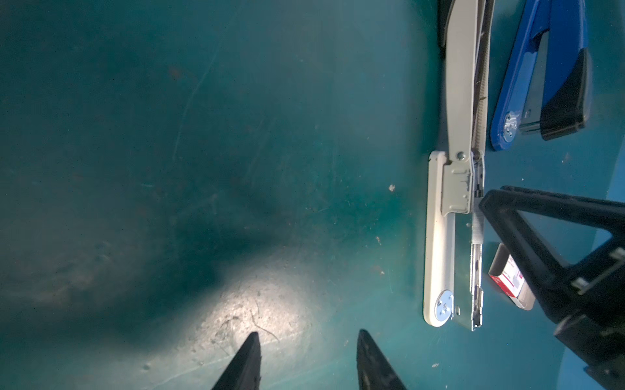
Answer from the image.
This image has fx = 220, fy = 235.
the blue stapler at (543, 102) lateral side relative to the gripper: right
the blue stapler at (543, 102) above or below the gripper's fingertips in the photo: above
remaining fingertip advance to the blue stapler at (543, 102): 14.7 centimetres
